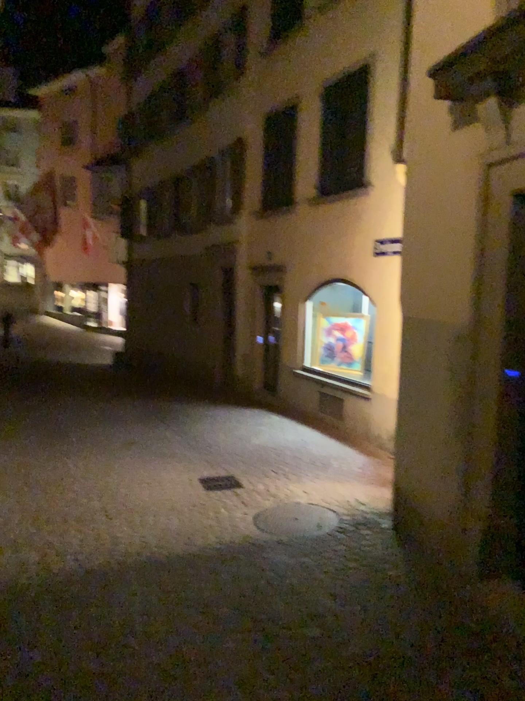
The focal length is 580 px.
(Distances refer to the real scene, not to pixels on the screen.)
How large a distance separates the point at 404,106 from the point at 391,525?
326 centimetres

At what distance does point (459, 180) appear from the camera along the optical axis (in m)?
3.72

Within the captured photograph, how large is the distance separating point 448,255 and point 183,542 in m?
2.74

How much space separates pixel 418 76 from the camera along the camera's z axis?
4273mm

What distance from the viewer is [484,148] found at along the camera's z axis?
343 centimetres

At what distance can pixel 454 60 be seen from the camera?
338cm

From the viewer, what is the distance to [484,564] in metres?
3.50

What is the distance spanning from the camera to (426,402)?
4098 millimetres

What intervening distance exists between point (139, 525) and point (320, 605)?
173 centimetres

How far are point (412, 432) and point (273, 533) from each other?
4.27 feet

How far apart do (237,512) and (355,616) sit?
1.78 m

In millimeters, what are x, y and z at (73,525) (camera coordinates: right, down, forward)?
(-1433, 1396, 4434)

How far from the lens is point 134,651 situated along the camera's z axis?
2.83 metres

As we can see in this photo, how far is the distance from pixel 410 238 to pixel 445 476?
68.6 inches

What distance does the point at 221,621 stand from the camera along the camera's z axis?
10.3 ft

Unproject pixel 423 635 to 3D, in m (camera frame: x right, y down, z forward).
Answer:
(0.85, 1.53, 3.03)

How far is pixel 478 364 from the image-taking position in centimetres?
352

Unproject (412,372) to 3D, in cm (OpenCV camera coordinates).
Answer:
(112, 22, 430)
